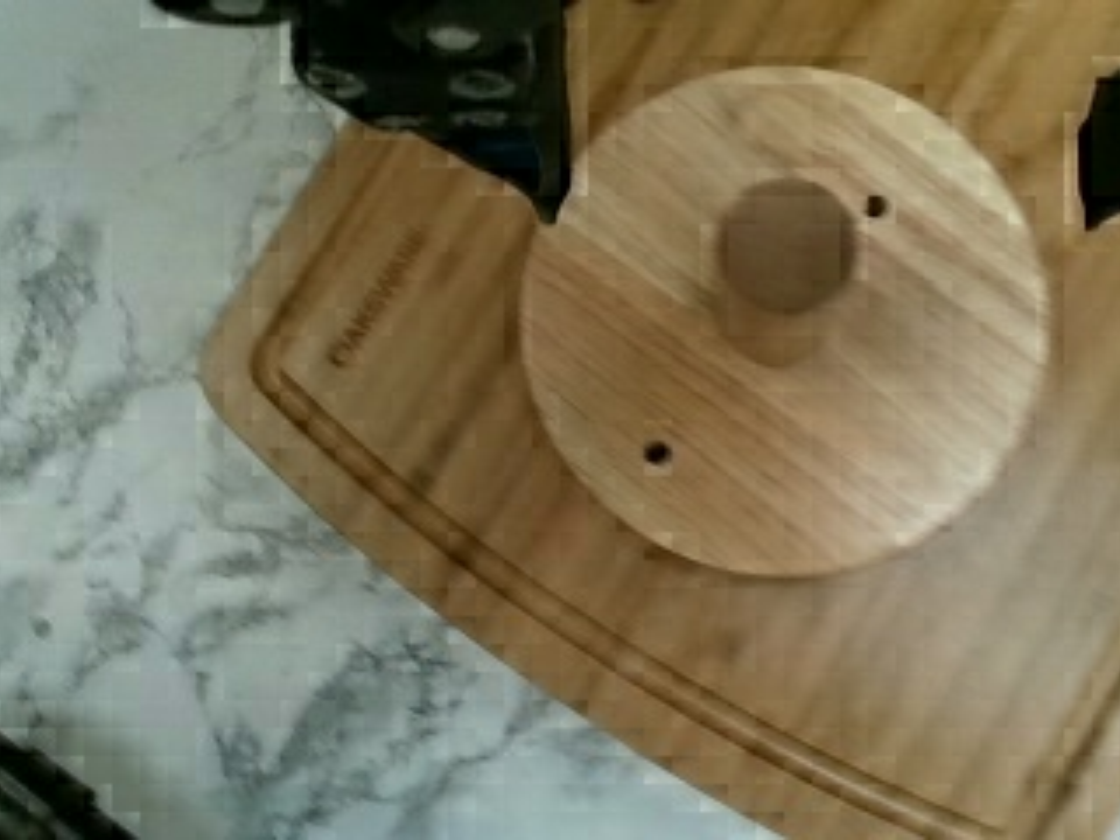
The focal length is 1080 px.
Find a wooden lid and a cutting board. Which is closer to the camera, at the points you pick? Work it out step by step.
Wooden lid: pixel (785, 320), depth ≈ 23.4 cm
Cutting board: pixel (929, 694), depth ≈ 30.1 cm
Compare the depths: 23.4 < 30.1
Closer: wooden lid
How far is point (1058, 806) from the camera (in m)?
0.294
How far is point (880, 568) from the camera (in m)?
0.307
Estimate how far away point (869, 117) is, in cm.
30.2
